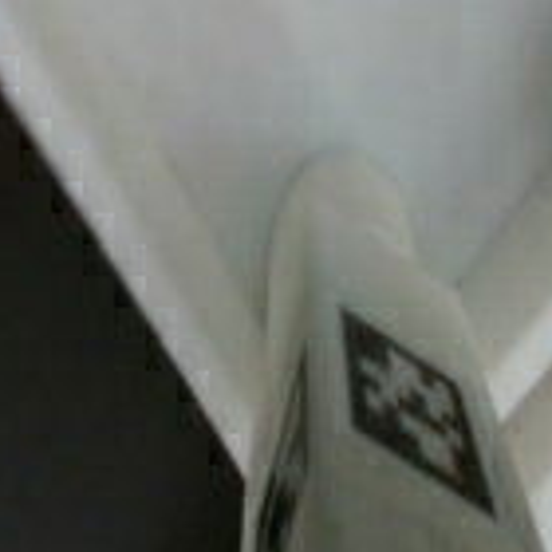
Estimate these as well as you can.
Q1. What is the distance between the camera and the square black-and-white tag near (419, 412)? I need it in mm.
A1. about 80 millimeters

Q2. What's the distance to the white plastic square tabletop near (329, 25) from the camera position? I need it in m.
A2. about 0.131 meters

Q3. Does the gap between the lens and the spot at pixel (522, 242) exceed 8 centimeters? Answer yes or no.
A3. yes

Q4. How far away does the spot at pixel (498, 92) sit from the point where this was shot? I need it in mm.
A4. about 133 millimeters

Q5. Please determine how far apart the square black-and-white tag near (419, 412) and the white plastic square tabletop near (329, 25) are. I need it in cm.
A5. about 6.5 centimeters

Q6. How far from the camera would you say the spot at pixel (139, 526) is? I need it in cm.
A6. about 16.3 centimeters

